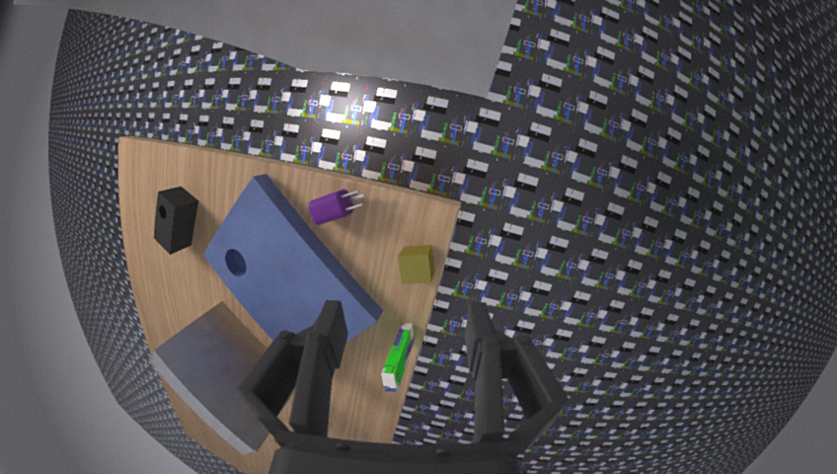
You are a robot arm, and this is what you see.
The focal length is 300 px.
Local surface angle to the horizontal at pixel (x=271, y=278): 0 degrees
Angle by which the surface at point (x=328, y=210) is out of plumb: 88 degrees
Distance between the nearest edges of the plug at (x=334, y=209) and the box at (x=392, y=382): 13.3 centimeters
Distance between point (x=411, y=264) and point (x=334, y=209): 8.7 centimeters
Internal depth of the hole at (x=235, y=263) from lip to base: 1.7 centimeters
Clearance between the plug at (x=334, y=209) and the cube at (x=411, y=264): 5.7 centimeters
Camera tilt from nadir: 19 degrees
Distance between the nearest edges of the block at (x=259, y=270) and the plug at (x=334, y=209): 2.4 centimeters
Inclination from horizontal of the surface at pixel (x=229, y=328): 90 degrees
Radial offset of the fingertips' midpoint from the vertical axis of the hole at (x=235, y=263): 24.0 centimeters
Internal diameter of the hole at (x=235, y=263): 3.6 centimeters
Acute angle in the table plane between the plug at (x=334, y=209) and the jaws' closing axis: 17 degrees
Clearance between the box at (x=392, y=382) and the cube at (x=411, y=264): 6.1 centimeters
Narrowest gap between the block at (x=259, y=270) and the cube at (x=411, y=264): 5.3 centimeters
